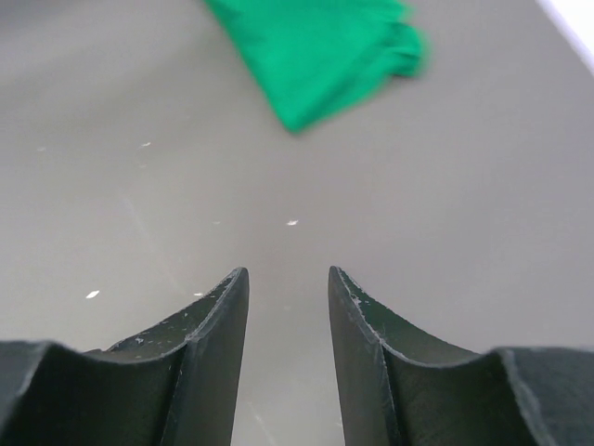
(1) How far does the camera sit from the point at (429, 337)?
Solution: 8.2 centimeters
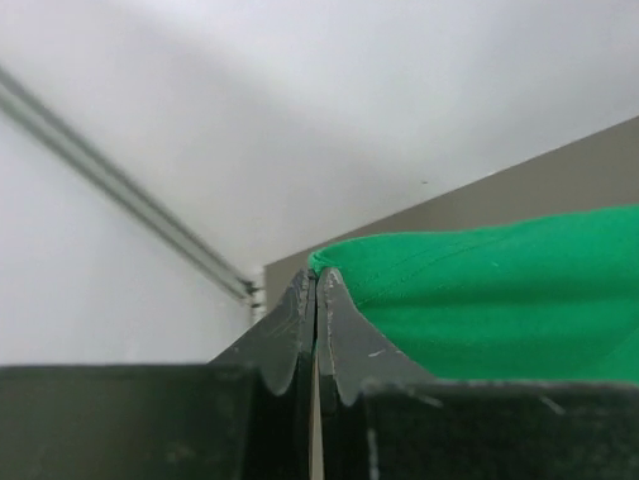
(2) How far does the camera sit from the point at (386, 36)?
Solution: 52.4 centimeters
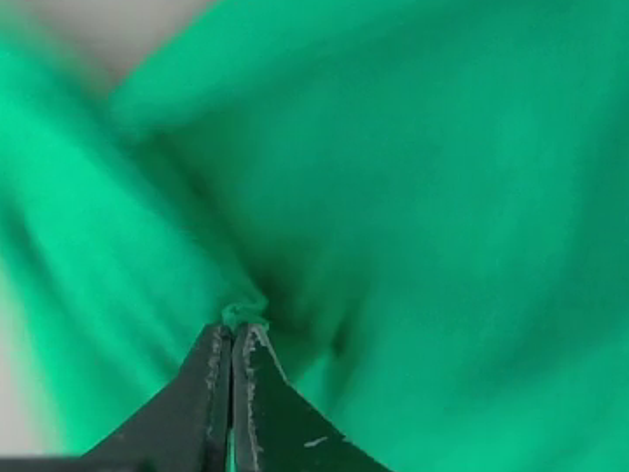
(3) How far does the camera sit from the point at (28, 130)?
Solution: 17.4 centimeters
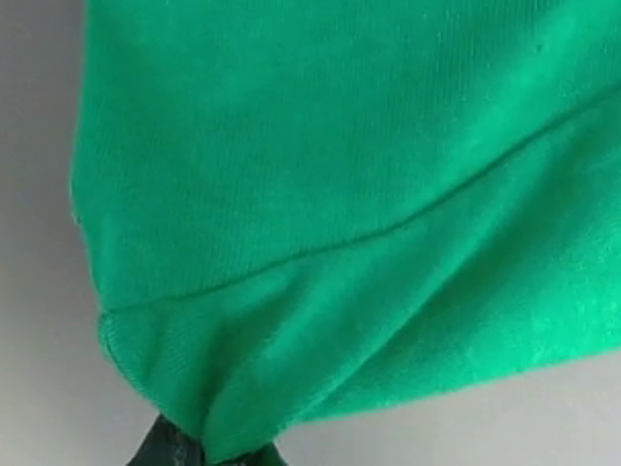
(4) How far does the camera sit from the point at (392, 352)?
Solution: 13.8 centimeters
